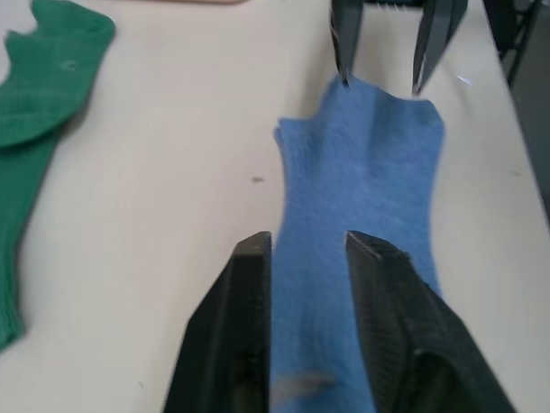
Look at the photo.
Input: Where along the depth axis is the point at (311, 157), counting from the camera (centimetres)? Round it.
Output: Estimated at 22 cm.
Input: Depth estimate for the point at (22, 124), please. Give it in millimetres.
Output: 247 mm, roughly.
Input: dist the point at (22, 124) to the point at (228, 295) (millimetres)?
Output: Estimated: 256 mm.
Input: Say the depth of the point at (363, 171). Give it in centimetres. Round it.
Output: 20 cm or so.
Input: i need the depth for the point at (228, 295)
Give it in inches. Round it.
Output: It's roughly 3 in from the lens.
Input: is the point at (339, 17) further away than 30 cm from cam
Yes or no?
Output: No
